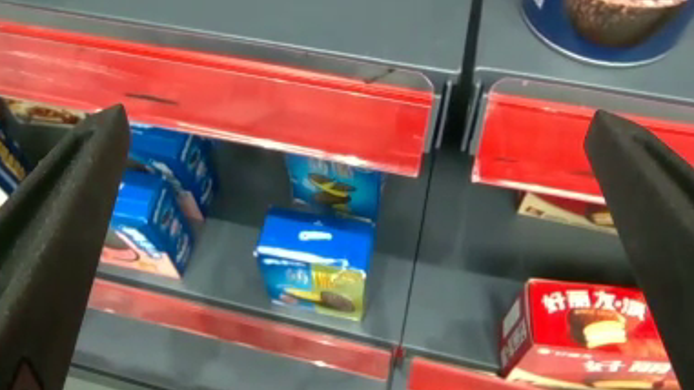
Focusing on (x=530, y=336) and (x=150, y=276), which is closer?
(x=530, y=336)

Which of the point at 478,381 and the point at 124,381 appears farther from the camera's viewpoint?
the point at 124,381

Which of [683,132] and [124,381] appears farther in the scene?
[124,381]

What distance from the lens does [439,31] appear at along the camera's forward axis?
0.876ft

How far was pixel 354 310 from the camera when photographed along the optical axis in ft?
1.932

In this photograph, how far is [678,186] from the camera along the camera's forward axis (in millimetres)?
101

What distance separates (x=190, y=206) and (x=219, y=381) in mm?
594

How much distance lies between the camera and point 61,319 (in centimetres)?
8.7

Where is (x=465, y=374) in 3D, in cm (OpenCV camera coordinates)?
(11.4, 17.3, 60.2)

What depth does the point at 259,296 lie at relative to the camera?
616 mm

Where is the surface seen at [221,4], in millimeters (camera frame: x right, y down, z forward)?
(-59, -89, 272)

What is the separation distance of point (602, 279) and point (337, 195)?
0.283 metres

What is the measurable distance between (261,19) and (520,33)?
0.117m

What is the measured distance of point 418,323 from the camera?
2.019 ft

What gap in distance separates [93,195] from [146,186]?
1.474ft

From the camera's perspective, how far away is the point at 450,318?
0.618 meters

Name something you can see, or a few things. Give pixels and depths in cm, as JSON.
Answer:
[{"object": "red rail", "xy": [195, 55], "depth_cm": 26.3}]

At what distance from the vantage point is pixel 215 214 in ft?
2.160
